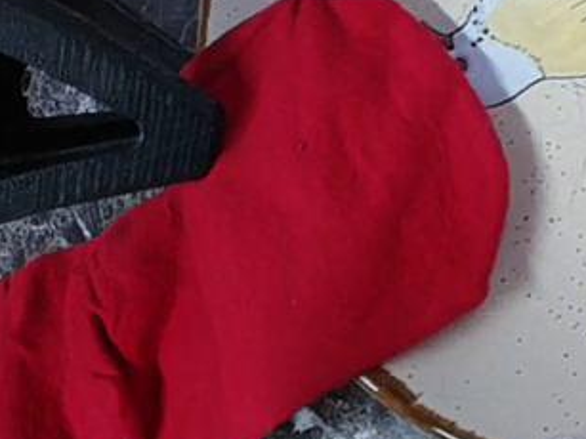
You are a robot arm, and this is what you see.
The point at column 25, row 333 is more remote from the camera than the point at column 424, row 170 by 6.1 cm.
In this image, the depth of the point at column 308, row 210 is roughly 12.0 cm.
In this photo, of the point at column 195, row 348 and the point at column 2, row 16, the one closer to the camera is the point at column 2, row 16.
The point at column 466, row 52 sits 12.5 cm from the camera.
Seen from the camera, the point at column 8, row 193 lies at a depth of 12.4 cm.
